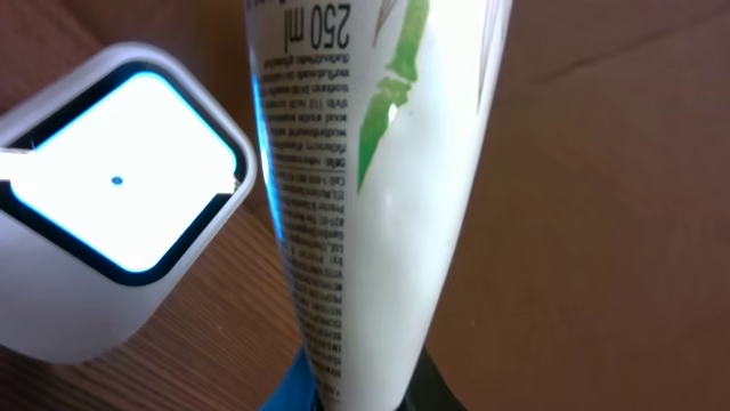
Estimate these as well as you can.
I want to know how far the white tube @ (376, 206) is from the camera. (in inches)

2.2 inches

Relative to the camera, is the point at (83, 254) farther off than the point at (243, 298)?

No

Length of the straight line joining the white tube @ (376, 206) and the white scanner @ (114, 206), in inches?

5.6 inches

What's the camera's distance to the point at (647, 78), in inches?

7.6 inches

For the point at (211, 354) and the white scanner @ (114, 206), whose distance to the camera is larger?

The point at (211, 354)

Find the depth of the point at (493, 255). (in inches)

11.4 inches

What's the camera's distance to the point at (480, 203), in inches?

10.3 inches

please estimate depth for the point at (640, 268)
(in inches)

10.5 inches

